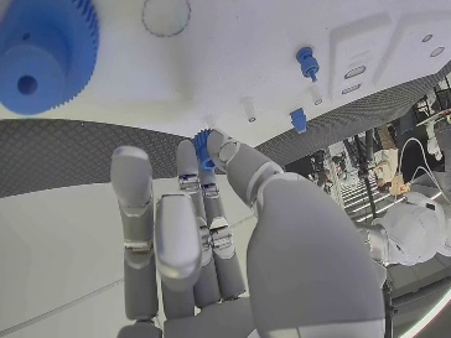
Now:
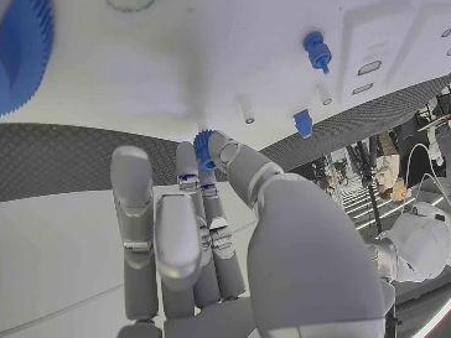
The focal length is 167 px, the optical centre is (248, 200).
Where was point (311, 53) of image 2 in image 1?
[302, 65]
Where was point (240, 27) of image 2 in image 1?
[245, 48]
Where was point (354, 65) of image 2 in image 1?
[341, 71]
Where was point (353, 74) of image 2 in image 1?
[341, 78]
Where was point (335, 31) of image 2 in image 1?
[322, 46]
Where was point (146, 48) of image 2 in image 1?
[171, 64]
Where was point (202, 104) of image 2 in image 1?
[211, 106]
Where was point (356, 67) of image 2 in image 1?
[342, 72]
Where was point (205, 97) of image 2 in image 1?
[214, 100]
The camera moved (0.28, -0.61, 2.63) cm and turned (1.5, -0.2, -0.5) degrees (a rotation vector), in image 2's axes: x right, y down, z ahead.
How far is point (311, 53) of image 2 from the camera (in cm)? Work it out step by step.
In image 1: (302, 65)
Lens distortion: too large to triangulate
Estimated depth ≈ 8.6 cm
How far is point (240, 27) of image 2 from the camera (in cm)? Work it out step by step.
In image 1: (245, 48)
Lens distortion: too large to triangulate
Estimated depth ≈ 7.0 cm
